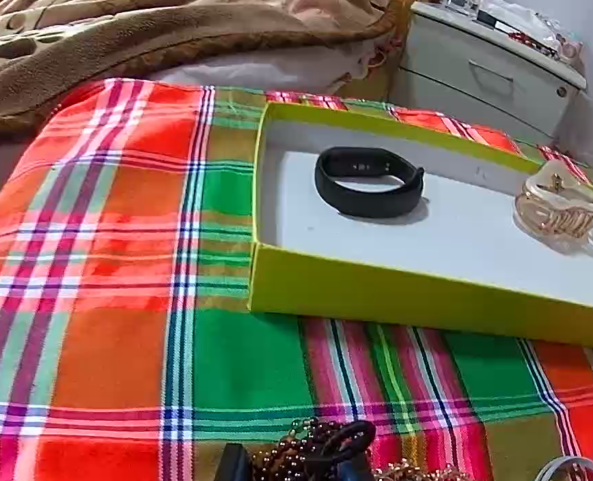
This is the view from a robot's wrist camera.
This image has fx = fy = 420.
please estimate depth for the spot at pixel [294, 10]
It's roughly 32.7 in from the lens.

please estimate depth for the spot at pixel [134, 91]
It's roughly 12.2 in from the lens.

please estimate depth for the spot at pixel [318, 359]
It's roughly 6.1 in from the lens.

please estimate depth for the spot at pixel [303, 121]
It's roughly 10.6 in from the lens.

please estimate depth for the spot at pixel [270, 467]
It's roughly 4.2 in from the lens.

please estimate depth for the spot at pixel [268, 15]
It's roughly 23.7 in from the lens.

